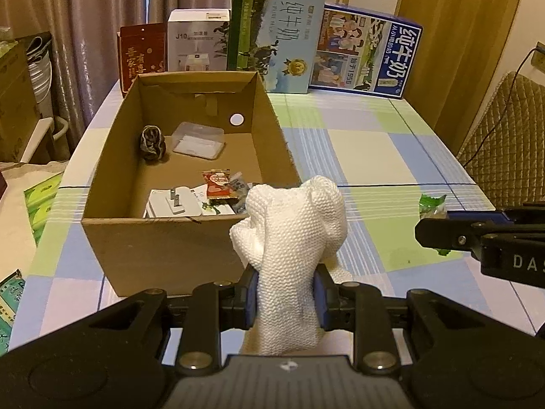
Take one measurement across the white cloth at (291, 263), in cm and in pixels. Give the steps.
Real size ≈ 7.3 cm
Edge pixels: (284, 189), (299, 348)
Size in pixels = √((299 - 284)² + (348 - 189)²) = 160 px
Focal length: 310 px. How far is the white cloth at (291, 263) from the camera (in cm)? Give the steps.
Depth = focal length · real size / size in pixels = 310 · 7.3 / 160 = 14.1 cm
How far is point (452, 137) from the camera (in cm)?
115.1
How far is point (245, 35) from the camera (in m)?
0.623
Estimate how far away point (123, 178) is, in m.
0.389
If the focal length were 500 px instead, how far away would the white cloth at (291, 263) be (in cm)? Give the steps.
Depth = focal length · real size / size in pixels = 500 · 7.3 / 160 = 22.8 cm
